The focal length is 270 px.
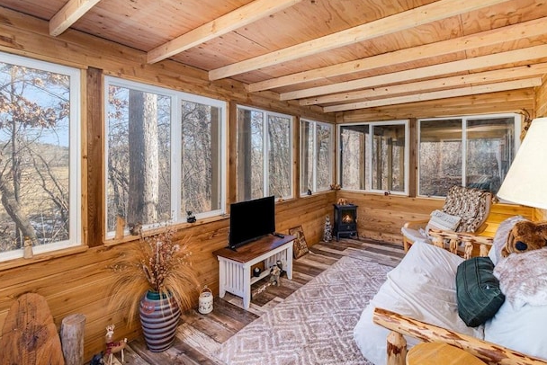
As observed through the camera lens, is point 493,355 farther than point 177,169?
No

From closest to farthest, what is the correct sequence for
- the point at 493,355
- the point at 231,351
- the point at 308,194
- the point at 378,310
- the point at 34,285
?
the point at 493,355 → the point at 378,310 → the point at 34,285 → the point at 231,351 → the point at 308,194

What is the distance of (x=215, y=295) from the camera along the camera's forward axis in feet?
10.3

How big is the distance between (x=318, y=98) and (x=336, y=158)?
1.79 metres

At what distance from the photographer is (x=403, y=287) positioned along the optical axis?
2.10 meters

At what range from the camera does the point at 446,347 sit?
1276 millimetres

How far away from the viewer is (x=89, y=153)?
2167 mm

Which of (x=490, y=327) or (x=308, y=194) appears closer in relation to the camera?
(x=490, y=327)

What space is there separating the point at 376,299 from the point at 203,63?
2658 millimetres

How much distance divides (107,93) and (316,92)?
241 cm

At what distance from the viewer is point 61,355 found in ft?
6.11

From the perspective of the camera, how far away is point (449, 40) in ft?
7.25

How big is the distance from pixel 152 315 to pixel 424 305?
206 cm

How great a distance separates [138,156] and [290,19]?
1.75 m

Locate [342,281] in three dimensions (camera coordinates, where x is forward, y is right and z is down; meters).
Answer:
(3.48, 0.88, 1.27)

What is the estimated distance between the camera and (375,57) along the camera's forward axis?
101 inches

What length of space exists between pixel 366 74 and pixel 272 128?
1543mm

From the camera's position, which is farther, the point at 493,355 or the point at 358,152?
the point at 358,152

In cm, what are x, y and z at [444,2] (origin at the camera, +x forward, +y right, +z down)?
(164, 103, -108)

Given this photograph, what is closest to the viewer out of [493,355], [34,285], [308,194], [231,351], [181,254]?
[493,355]

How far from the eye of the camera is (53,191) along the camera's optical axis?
2069 millimetres

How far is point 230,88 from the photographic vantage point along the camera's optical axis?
3.33m

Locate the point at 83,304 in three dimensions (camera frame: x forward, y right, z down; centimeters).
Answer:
(214, -147, 94)
